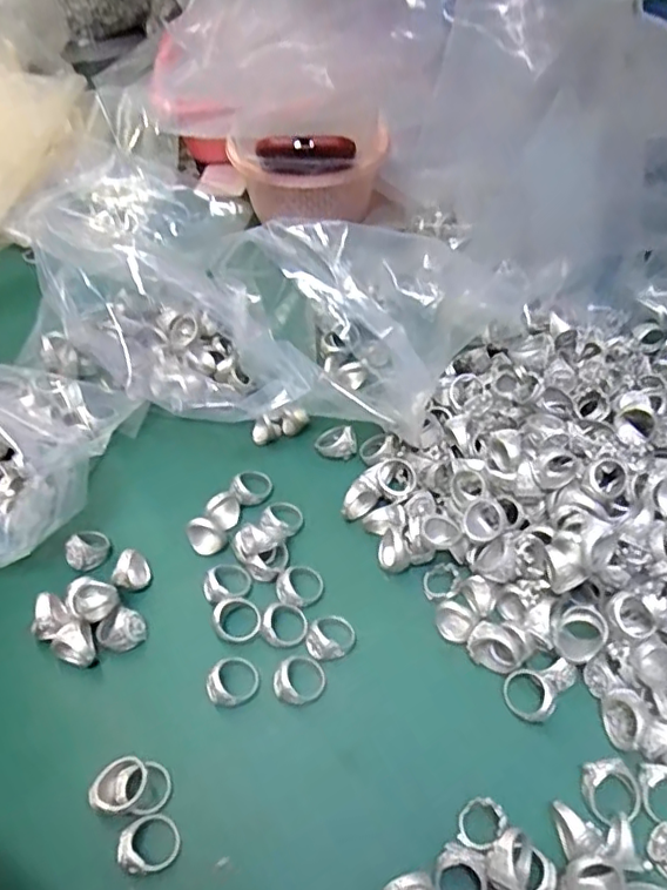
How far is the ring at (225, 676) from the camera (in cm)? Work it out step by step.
Edge pixels: (206, 682), (260, 682)
Physical size: about 3.0 cm
Size in pixels = 260 - 206 = 54 px
Focal length: about 670 px
Distance from the camera = focal length * physical size / size in pixels = 670 * 3.0 / 54 = 37.2 cm
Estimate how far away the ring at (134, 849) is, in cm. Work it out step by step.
Edge pixels: (117, 844), (181, 844)
Physical size: about 3.1 cm
Size in pixels = 181 - 117 = 64 px
Distance from the camera = focal length * physical size / size in pixels = 670 * 3.1 / 64 = 32.5 cm
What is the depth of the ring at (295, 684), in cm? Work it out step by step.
Edge pixels: (273, 680), (326, 680)
Physical size: about 3.0 cm
Size in pixels = 326 - 273 = 53 px
Distance from the camera = focal length * physical size / size in pixels = 670 * 3.0 / 53 = 37.9 cm
